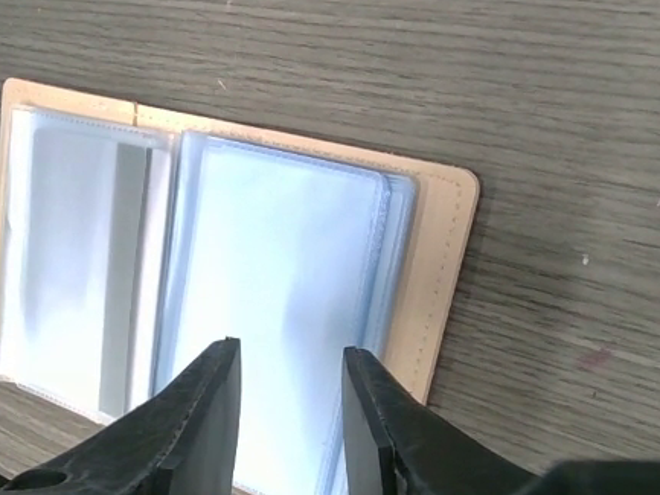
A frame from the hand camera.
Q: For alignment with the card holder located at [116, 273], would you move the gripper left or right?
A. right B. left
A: B.
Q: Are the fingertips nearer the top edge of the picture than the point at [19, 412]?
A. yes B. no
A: A.
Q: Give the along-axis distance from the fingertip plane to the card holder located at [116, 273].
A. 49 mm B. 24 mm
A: A.
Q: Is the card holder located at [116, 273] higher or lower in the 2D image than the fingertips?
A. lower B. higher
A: B.
